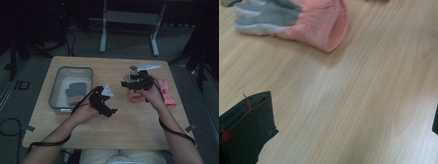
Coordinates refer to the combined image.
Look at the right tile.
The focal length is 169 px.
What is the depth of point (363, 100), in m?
0.224
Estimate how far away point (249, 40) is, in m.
0.290
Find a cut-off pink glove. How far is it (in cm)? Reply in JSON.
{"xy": [317, 21], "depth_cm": 23.5}
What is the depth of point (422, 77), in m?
0.234
